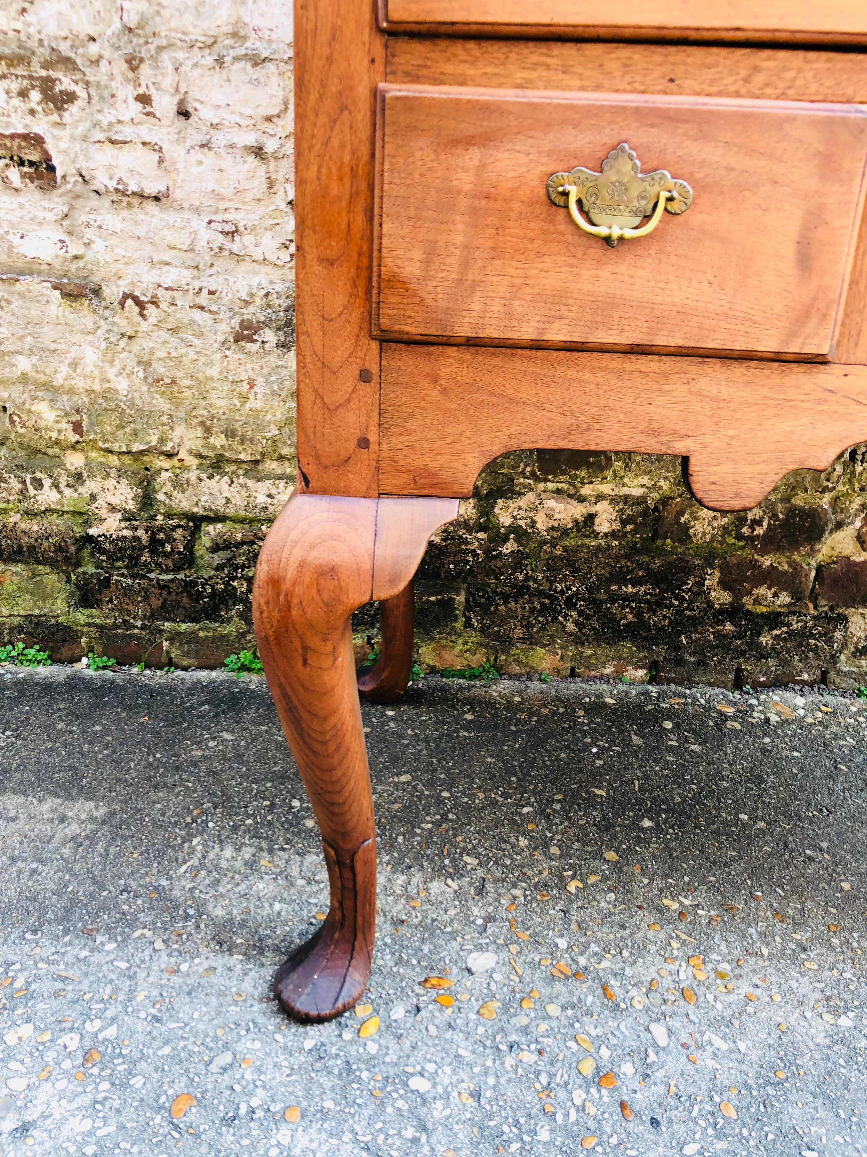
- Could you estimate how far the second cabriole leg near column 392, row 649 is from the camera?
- roughly 111.9 centimetres
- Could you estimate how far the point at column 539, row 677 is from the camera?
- roughly 123.4 centimetres
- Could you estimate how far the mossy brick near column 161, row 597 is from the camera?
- roughly 121.8 centimetres
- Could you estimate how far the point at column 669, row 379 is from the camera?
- roughly 65.2 centimetres
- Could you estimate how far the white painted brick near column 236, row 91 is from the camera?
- roughly 103.6 centimetres
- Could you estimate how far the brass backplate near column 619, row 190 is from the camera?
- roughly 61.3 centimetres
